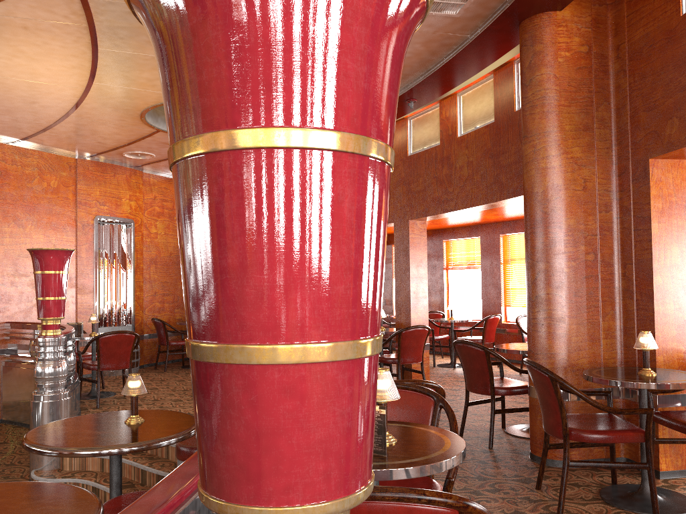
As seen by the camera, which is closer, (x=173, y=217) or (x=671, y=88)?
(x=671, y=88)

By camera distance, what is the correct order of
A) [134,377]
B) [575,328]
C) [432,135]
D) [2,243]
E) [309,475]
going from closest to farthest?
[309,475] < [134,377] < [575,328] < [432,135] < [2,243]

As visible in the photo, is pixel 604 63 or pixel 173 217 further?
pixel 173 217

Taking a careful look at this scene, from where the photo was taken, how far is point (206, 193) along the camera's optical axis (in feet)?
2.12

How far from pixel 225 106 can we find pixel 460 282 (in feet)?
33.1

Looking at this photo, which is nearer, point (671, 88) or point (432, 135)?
point (671, 88)

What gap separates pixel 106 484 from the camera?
4643 mm

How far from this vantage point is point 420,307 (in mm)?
7303

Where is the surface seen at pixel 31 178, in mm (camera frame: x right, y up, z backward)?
(-4167, 1162, -7937)

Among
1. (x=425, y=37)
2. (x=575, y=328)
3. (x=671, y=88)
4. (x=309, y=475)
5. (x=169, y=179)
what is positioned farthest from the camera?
(x=169, y=179)

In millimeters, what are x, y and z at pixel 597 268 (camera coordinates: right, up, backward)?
(1766, -19, -4126)

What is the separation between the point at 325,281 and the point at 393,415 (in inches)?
83.8

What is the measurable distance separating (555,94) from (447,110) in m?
2.53

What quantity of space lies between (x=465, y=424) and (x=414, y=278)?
2338 mm

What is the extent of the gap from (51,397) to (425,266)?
4.33 metres

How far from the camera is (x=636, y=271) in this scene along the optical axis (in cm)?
398

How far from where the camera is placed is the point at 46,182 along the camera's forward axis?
813 centimetres

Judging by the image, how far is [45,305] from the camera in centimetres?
514

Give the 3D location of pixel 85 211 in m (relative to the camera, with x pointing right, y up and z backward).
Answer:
(-3.73, 0.77, -8.60)

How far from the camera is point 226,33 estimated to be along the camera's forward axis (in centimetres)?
62

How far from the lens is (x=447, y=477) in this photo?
2101mm

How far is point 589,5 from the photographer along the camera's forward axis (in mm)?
4189

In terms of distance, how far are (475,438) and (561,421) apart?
166cm
